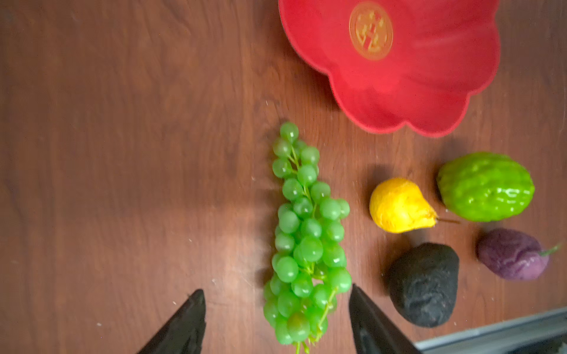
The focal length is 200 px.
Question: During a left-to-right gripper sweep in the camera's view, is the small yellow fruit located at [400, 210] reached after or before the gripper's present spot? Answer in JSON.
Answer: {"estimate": "after"}

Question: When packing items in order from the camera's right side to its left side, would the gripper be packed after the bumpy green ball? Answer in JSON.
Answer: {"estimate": "yes"}

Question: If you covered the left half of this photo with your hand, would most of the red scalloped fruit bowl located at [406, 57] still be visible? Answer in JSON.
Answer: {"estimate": "yes"}

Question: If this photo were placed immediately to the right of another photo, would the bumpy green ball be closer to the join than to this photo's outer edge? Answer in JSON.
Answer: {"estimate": "no"}

